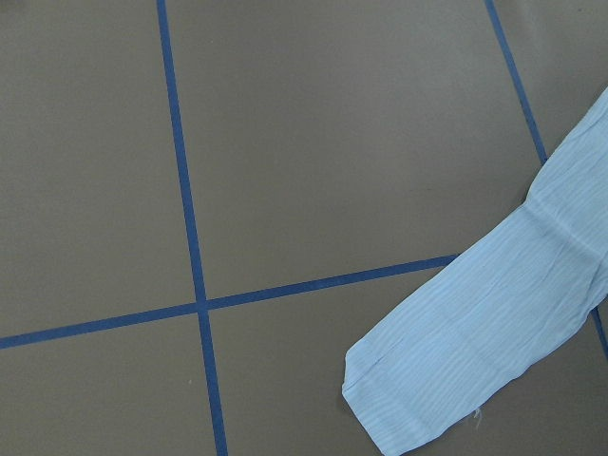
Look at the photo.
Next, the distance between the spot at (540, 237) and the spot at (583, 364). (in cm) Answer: 13.6 centimetres
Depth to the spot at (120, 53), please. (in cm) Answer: 49.2 centimetres
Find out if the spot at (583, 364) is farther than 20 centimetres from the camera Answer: Yes
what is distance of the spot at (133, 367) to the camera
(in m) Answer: 0.414 metres
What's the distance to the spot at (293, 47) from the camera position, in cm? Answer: 51.3 centimetres
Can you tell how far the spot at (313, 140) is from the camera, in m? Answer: 0.486 metres
